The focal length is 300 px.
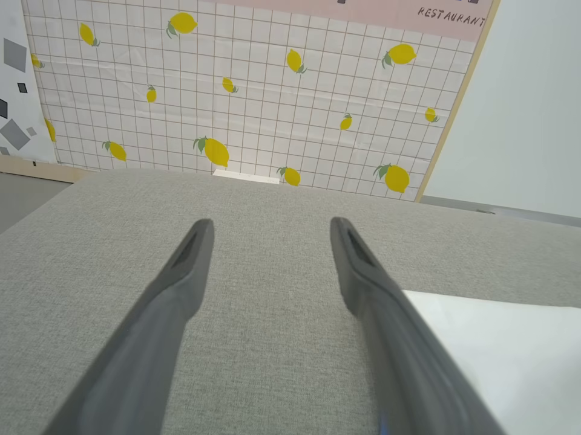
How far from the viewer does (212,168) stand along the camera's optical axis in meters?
0.94

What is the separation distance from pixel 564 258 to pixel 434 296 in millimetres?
237

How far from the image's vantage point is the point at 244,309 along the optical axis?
23.9 cm

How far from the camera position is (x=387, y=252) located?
0.33 metres

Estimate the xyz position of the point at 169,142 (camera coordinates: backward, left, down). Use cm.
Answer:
(-89.7, 38.6, -24.3)

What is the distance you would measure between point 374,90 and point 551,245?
0.58 metres

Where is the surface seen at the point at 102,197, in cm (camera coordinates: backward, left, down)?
(-35.3, 24.1, -2.5)

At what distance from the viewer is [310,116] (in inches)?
33.77

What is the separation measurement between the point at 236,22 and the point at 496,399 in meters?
0.86

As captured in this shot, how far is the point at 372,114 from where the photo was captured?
858 mm

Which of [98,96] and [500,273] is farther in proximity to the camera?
[98,96]

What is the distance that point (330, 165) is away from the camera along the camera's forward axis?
94.1 cm

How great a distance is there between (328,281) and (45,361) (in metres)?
0.23

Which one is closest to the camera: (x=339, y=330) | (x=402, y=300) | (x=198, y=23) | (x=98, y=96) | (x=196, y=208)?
(x=402, y=300)

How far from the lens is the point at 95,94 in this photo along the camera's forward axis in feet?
2.66

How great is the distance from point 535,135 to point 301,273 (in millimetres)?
1128

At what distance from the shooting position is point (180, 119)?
33.75 inches

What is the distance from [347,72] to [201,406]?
2.726 feet

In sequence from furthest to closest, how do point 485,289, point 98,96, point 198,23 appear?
point 98,96 → point 198,23 → point 485,289

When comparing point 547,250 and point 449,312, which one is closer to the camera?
point 449,312

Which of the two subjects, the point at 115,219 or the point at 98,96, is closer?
the point at 115,219

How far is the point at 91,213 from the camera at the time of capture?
322 mm

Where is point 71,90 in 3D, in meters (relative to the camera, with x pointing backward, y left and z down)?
(-0.804, 0.663, -0.387)
